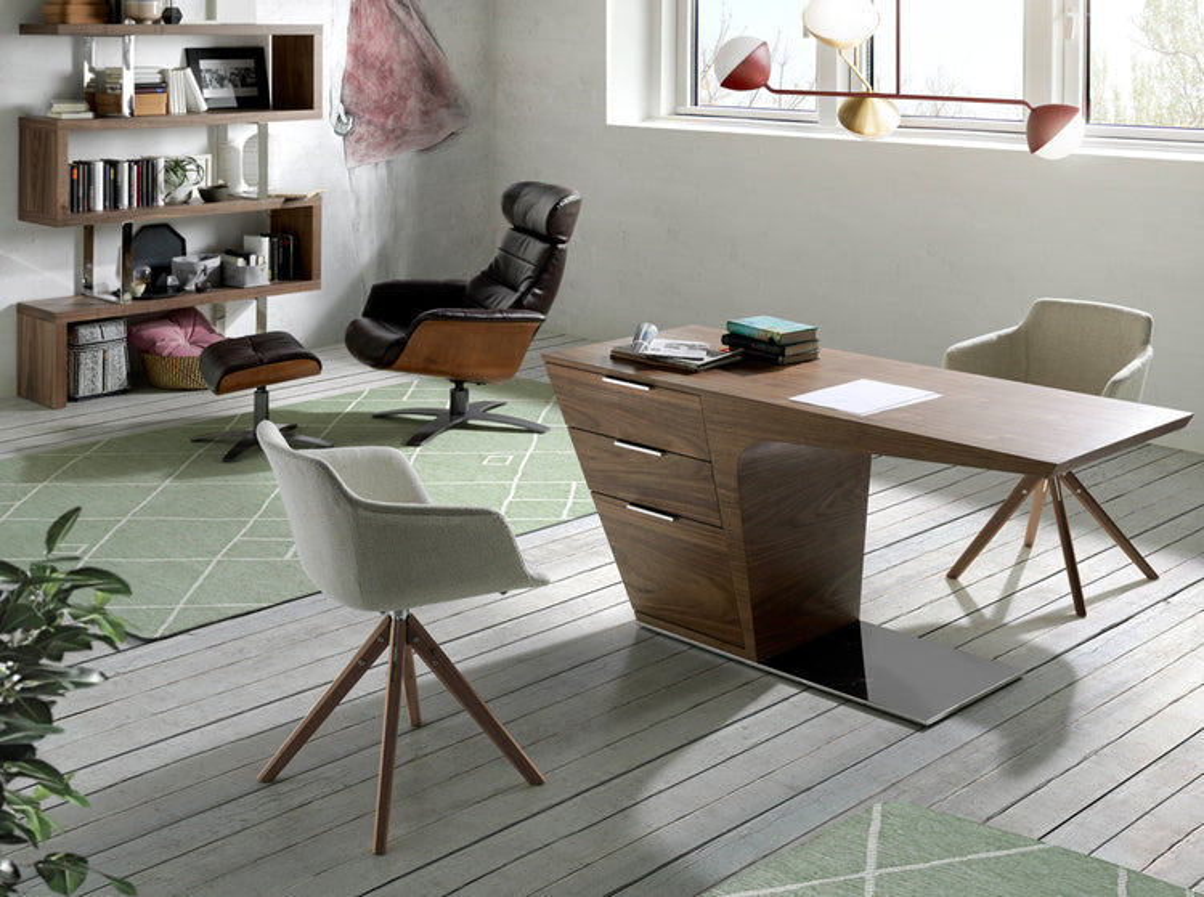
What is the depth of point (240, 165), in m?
7.219
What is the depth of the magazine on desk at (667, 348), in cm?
400.8
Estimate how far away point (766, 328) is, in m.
4.070
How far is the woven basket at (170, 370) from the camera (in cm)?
688.3
